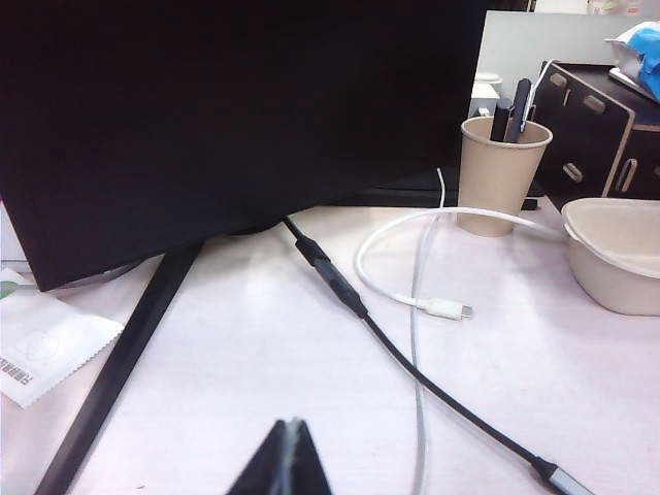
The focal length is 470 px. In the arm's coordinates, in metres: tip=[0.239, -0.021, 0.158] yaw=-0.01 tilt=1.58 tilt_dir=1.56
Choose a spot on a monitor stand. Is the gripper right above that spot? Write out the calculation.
Monitor stand: pixel (114, 361)
Going straight down, the gripper lands: below the image
Error right in the image ≈ -0.128 m
Error up in the image ≈ 0.157 m
Image right, in the arm's axes = (cos(yaw), sin(yaw)) = (cos(-0.01), sin(-0.01)) = (1.000, -0.010)
Image up, in the arm's axes = (-sin(yaw), cos(yaw)) = (0.010, 1.000)
Move = error right × image right + error up × image up = -0.128 × (1.000, -0.010) + 0.157 × (0.010, 1.000) = (-0.126, 0.158) m
Target = tip + move = (0.239, -0.021) + (-0.126, 0.158) = (0.113, 0.137) m
Length of the move = √((-0.126)² + 0.158²) = 0.202 m
Lined up (within 0.02 m)? 0.202 ≥ 0.02, so no
